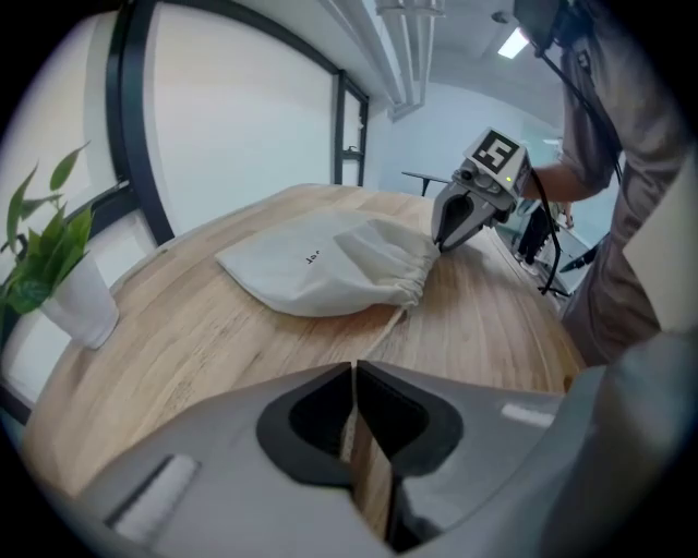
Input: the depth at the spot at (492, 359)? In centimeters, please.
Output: The depth is 11.0 cm.
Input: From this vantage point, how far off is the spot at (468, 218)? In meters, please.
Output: Roughly 0.204 m from the viewpoint.
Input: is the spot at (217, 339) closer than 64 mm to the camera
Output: no
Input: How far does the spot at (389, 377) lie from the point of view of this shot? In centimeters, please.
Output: 7.9 cm.
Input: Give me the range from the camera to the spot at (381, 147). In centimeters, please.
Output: Estimated at 191.6 cm.
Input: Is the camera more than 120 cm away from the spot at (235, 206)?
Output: no
